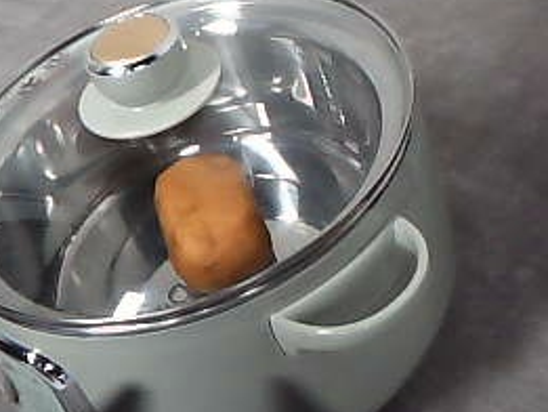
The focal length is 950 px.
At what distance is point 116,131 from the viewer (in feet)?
1.390

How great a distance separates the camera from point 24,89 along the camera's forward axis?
1.672 feet

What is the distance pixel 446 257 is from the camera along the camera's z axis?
457mm

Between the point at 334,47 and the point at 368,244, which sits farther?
the point at 334,47

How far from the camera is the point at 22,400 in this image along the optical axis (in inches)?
17.31

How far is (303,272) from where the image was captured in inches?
14.96

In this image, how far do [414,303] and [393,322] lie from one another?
1.3 centimetres

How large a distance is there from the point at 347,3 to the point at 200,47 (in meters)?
0.094

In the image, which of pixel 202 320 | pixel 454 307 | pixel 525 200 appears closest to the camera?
pixel 202 320

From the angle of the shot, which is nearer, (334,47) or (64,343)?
(64,343)

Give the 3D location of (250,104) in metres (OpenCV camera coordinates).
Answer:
(-0.013, -0.058, 0.537)

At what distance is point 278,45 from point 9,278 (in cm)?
18.9

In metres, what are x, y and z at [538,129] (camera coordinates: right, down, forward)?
(0.161, -0.047, 0.593)

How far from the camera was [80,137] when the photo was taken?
1.720 ft

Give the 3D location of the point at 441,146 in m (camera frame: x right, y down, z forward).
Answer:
(0.105, -0.038, 0.604)

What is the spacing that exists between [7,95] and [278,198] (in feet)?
0.546

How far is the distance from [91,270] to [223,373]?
16.0 centimetres

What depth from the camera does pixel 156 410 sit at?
1.330ft

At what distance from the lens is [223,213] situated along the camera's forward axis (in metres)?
0.470

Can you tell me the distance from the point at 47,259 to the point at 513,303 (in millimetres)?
246

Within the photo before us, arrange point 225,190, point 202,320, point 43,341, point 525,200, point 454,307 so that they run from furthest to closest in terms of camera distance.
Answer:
1. point 525,200
2. point 454,307
3. point 225,190
4. point 43,341
5. point 202,320

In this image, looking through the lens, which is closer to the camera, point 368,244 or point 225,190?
point 368,244

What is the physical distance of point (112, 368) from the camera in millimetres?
392
